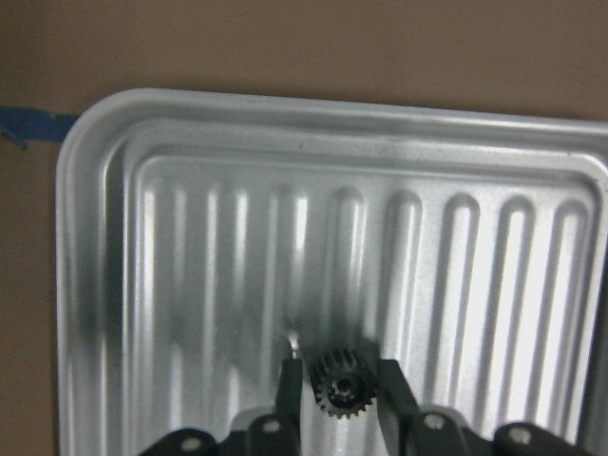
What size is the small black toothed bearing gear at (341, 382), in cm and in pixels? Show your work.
True size: about 2.1 cm
Edge pixels: (323, 356), (360, 411)
Size in the image = sqrt((360 - 323)^2 + (411 - 356)^2) = 66 px
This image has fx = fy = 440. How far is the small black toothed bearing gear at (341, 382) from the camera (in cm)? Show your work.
Distance from the camera = focal length * true size / size in the image = 440 * 2.1 / 66 = 14.0 cm
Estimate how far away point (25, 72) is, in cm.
13.9
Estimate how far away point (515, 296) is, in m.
0.160
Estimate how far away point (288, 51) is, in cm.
14.5
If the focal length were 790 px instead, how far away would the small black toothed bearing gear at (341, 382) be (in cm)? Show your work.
Distance from the camera = focal length * true size / size in the image = 790 * 2.1 / 66 = 25.1 cm
